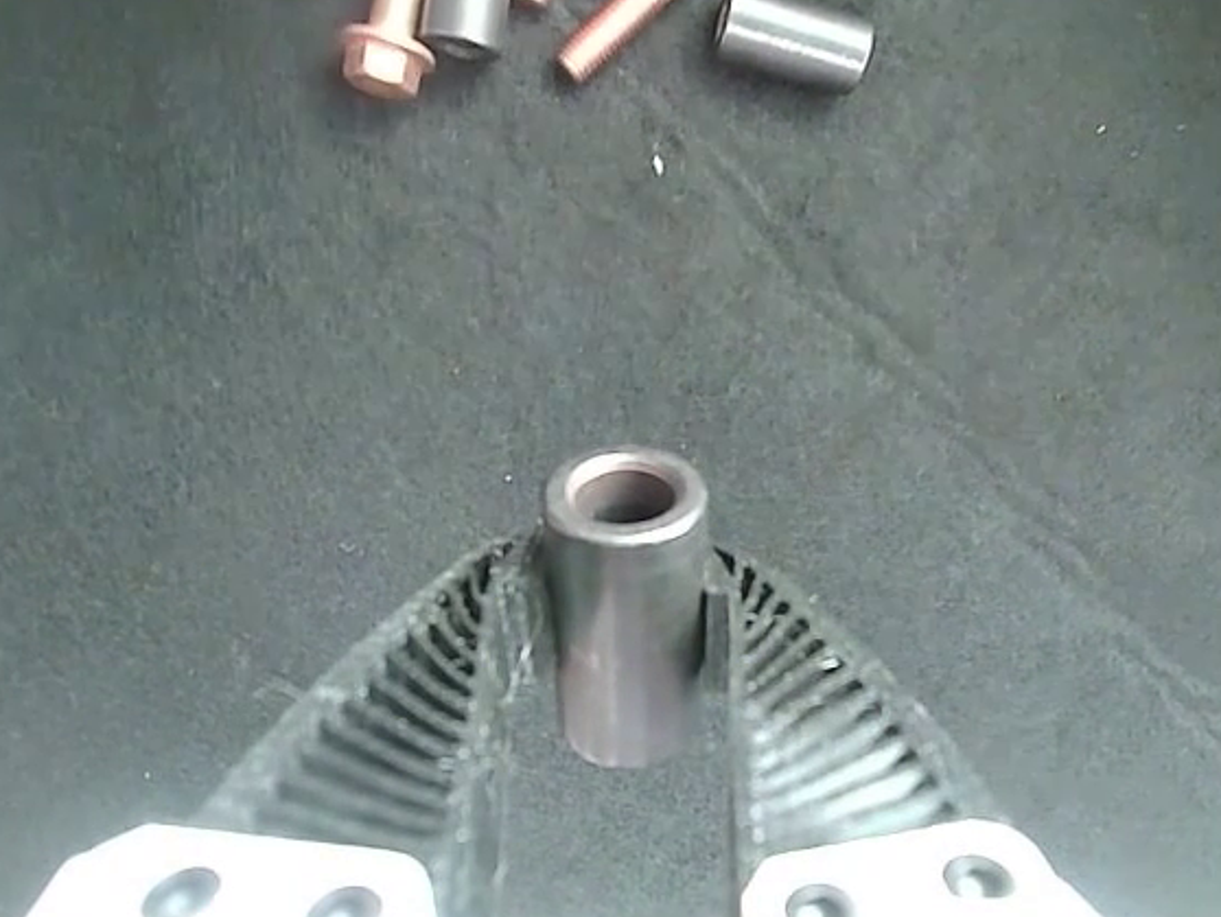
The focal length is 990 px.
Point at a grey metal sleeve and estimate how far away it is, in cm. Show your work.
Position in the image: (626, 642)
Edges: (624, 449), (624, 767)
Apparent size = 767 - 449 = 318 px
Physical size ~ 4.1 cm
Depth = focal length * physical size / apparent size = 990 * 4.1 / 318 = 12.8 cm
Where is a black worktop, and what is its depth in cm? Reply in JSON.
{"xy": [1003, 335], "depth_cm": 26.9}
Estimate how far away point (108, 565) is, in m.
0.23
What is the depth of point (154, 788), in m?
0.23
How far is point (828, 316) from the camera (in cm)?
25.8
